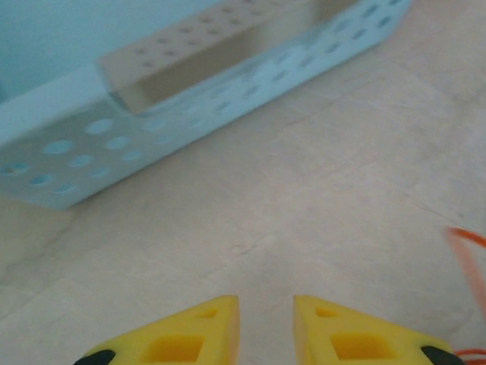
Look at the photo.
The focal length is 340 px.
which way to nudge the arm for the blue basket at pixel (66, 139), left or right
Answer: Left.
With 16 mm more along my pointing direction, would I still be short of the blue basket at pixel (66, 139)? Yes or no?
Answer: Yes.
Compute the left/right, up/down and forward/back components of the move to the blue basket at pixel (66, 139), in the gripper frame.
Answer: Left by 62 mm, then up by 39 mm, then forward by 32 mm.
